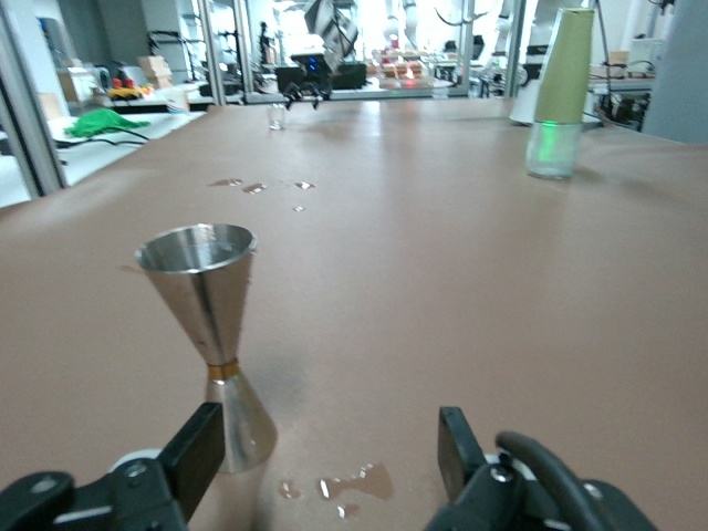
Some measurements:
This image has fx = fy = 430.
**Question:** Which side of the fingers is the jigger at [210, 332] on, and how far over?
A: 2.1 in right
B: 2.1 in left
**Answer:** B

**Question:** Is the jigger at [210, 332] beyond where the jaws end up after a 0.4 in advance along their pointing direction?
A: Yes
B: No
**Answer:** A

**Question:** For alignment with the jigger at [210, 332], how much vertical motion in the tool frame does the gripper need?
A: 1.3 in up
B: 1.3 in down
**Answer:** A

